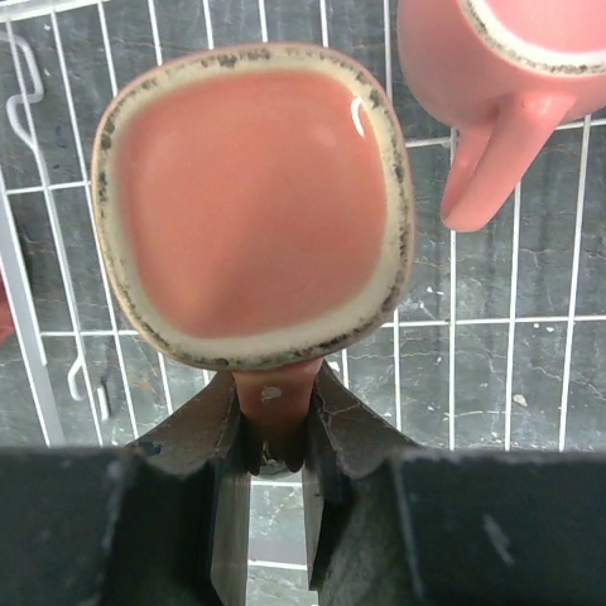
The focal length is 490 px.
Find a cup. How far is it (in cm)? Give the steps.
Location: (253, 213)
Edges: (125, 89), (386, 320)
Size in the image = √((386 − 125)² + (320 − 89)²) = 349 px
Actual size ≈ 4.7 cm
Depth = focal length × actual size / size in the image = 490 × 4.7 / 349 = 6.6 cm
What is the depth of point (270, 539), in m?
0.361
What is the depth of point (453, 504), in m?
0.032
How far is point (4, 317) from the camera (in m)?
0.318
